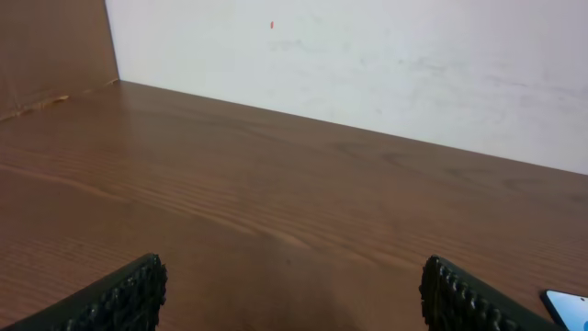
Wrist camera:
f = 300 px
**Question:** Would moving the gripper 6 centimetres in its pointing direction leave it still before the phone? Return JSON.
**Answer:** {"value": true}

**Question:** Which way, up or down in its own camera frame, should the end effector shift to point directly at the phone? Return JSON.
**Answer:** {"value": "down"}

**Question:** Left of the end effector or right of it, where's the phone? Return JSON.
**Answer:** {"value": "right"}

